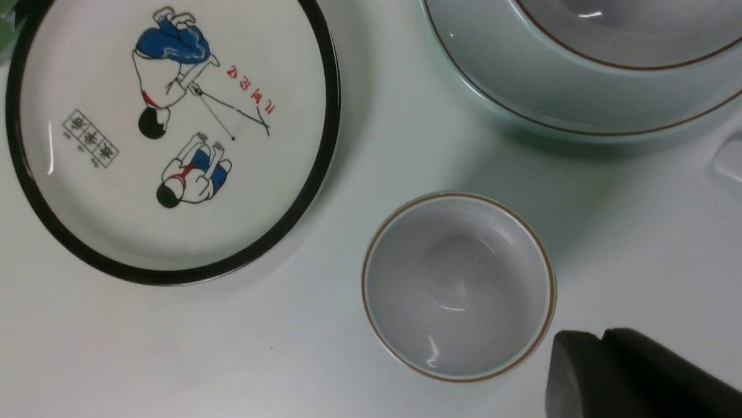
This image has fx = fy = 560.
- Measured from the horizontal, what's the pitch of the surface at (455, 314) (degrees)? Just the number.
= 19
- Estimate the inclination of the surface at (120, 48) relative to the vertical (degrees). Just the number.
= 87
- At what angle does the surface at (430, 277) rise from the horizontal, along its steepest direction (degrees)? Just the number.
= 6
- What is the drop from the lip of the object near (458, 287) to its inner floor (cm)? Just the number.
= 6.9
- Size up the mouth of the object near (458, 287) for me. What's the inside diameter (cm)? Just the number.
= 6.6
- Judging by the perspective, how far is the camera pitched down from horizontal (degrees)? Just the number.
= 79
